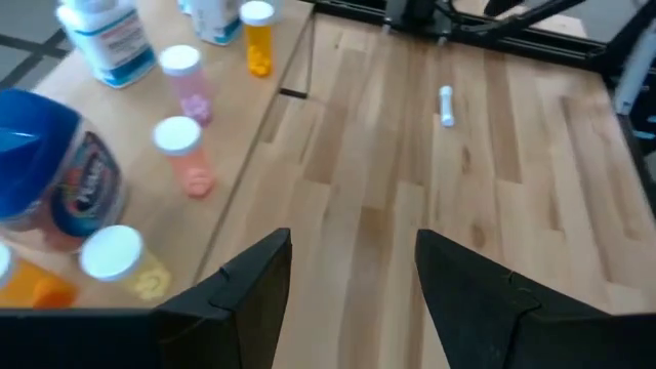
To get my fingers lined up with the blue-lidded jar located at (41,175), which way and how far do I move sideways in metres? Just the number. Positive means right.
-0.152
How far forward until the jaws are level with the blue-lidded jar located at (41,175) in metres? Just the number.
0.057
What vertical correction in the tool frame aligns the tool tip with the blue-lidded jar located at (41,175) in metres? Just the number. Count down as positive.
-0.005
